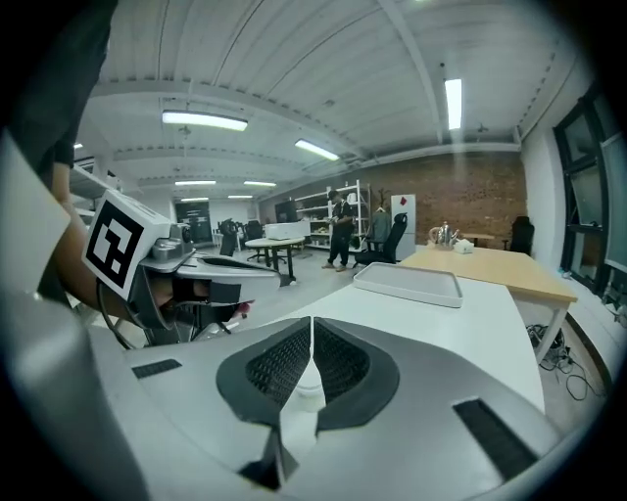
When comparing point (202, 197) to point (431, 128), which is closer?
point (431, 128)

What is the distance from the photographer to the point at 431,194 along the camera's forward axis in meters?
2.75

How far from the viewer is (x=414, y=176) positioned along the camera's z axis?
293.6 cm

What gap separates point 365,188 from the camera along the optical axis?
151.60 inches

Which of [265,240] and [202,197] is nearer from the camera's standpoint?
[265,240]

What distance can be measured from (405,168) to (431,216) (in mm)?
1326

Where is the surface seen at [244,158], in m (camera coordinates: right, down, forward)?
(-1.736, -2.249, 3.243)

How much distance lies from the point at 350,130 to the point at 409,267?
10.205ft

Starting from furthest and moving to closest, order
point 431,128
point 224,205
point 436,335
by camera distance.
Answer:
point 224,205 → point 431,128 → point 436,335

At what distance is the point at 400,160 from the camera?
307.8cm

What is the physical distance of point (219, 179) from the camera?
4.46m

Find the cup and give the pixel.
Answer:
(306, 390)

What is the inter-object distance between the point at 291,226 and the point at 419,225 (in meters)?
3.00

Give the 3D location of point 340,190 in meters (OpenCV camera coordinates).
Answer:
(0.754, -1.535, 3.868)

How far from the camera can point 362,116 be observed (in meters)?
2.03

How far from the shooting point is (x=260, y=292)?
0.14 meters

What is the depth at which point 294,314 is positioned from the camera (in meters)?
0.41

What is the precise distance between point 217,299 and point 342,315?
349 mm
